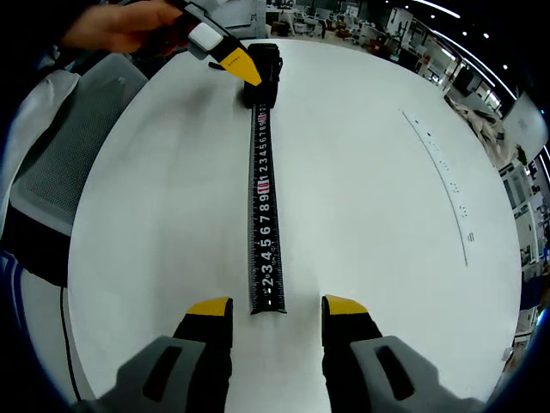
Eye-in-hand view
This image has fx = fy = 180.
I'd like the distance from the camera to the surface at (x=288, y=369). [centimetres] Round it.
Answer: 11 centimetres
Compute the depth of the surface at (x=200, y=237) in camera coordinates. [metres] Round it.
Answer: 0.15 metres
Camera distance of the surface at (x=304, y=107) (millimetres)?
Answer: 226 millimetres
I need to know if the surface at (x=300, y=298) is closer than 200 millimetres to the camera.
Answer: yes
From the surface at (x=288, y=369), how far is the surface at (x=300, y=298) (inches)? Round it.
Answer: 3 inches
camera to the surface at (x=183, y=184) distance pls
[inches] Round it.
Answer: 7 inches
